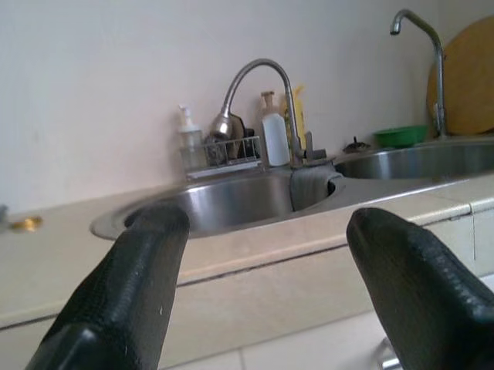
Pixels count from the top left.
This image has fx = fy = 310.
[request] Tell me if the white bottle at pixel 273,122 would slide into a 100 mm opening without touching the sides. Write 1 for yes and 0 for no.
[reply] 1
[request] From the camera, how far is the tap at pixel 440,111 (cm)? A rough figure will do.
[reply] ~87 cm
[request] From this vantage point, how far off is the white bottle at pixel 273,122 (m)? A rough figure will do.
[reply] ~0.82 m
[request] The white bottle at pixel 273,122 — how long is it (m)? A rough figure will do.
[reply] ~0.14 m
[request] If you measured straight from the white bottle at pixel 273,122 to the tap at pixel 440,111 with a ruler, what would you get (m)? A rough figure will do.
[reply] ~0.48 m
